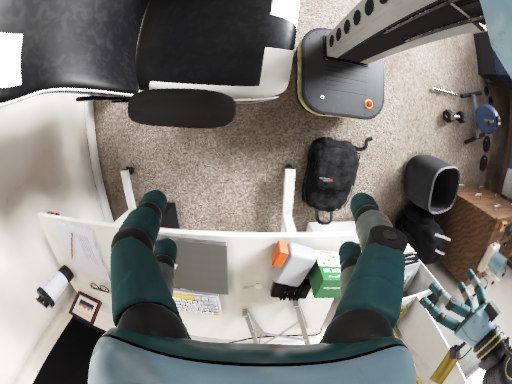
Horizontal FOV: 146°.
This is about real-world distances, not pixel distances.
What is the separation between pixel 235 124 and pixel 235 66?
571mm

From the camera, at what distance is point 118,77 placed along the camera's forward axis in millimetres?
383

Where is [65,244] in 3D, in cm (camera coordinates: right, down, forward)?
(-75.6, 20.8, 52.3)

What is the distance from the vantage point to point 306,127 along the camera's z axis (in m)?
1.09

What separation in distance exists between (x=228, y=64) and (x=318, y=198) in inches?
34.17

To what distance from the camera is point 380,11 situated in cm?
27.9

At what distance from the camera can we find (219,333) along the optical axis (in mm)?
668

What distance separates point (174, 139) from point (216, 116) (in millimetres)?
846

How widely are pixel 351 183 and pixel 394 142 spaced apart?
46.8 cm

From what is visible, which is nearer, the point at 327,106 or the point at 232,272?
the point at 232,272

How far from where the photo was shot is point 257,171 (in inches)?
46.84

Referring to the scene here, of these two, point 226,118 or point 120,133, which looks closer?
point 226,118

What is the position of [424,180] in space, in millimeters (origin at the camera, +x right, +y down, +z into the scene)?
(1044, -71, 938)

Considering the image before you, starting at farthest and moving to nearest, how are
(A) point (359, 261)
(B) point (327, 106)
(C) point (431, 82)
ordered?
(C) point (431, 82) > (B) point (327, 106) > (A) point (359, 261)

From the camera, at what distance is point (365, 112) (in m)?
0.81

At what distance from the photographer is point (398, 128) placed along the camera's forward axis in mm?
1052

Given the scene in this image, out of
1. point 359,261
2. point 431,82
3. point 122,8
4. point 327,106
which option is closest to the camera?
point 359,261

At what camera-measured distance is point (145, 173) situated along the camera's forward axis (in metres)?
1.20

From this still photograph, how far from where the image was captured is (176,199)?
1.27 metres

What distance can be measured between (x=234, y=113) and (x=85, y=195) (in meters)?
1.32

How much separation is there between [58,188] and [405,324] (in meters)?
2.03

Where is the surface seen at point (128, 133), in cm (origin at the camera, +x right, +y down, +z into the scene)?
(-84.0, -38.5, 110.3)
